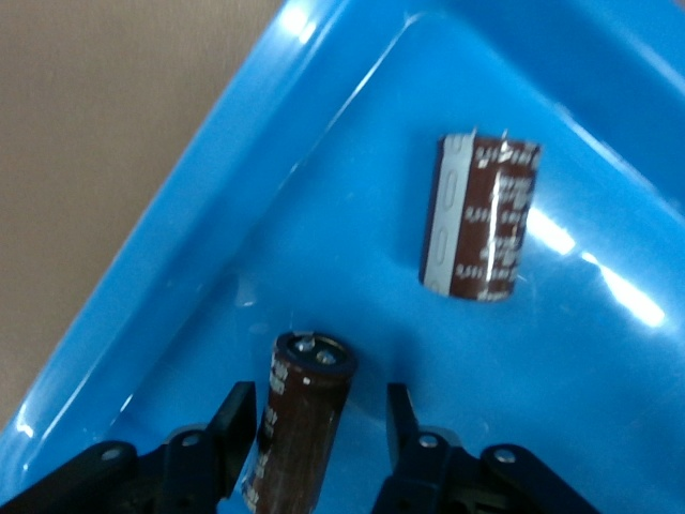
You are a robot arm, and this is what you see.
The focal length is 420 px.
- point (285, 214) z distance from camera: 14.2 cm
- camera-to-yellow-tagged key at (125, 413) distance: no yellow-tagged key visible
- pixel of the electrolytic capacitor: (301, 413)
